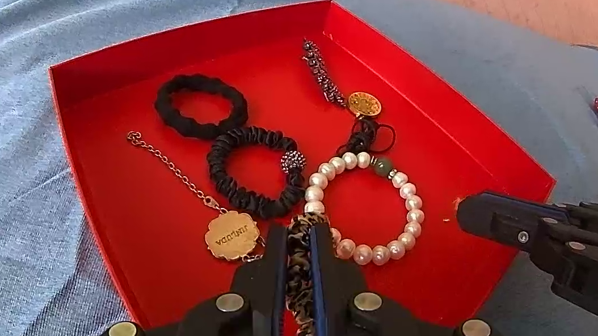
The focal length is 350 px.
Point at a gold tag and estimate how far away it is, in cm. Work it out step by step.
Location: (231, 236)
Edges: (210, 250), (253, 221)
Size in pixels = √((253 − 210)² + (250 − 221)²) = 52 px
Actual size ≈ 2.4 cm
Depth = focal length × actual size / size in pixels = 350 × 2.4 / 52 = 16.2 cm
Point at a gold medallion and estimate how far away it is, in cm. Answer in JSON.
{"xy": [363, 103], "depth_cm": 24.3}
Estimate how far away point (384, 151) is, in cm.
22.1
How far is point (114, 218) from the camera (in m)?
0.153
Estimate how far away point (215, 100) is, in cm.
22.2
